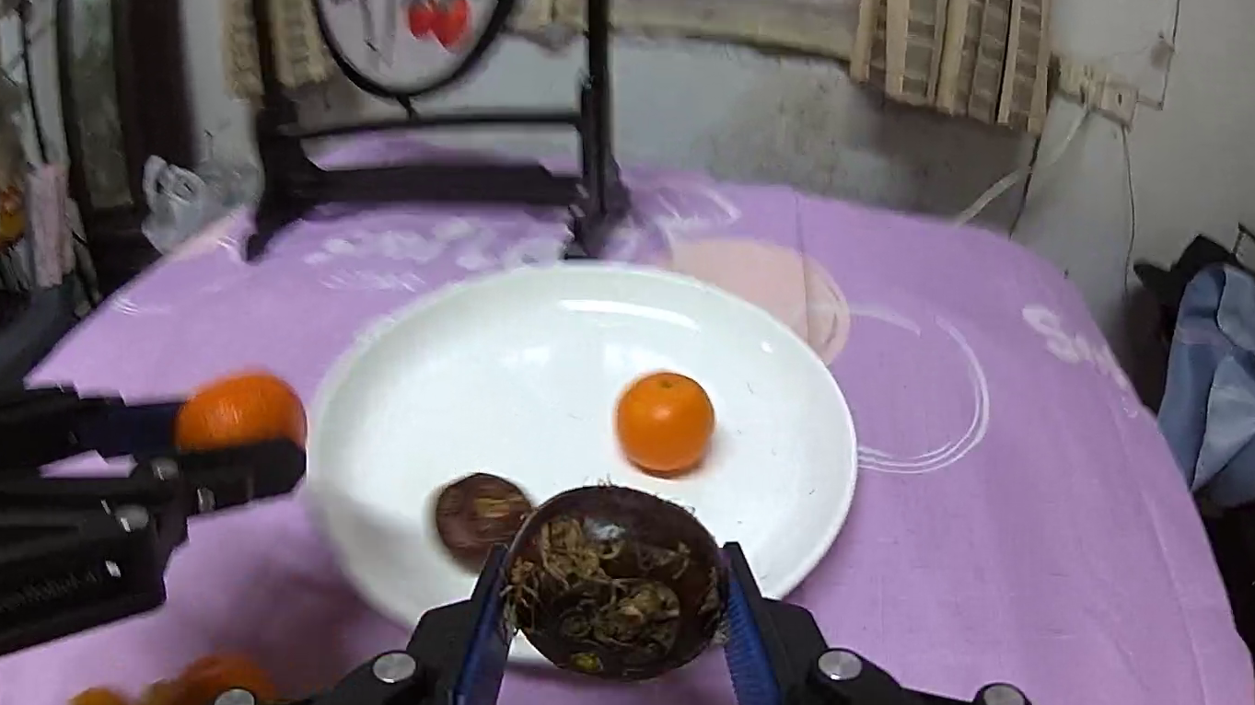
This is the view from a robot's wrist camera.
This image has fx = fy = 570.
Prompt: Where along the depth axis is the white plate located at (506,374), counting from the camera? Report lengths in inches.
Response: 12 inches.

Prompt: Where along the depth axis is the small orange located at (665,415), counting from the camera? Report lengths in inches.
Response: 10 inches.

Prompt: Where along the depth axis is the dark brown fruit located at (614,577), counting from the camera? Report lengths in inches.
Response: 4 inches.

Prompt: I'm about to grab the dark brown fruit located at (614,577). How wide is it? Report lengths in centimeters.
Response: 4 centimeters.

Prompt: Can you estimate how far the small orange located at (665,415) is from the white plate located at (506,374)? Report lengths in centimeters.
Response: 11 centimeters.

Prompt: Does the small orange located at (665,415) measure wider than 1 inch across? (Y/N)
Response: Y.

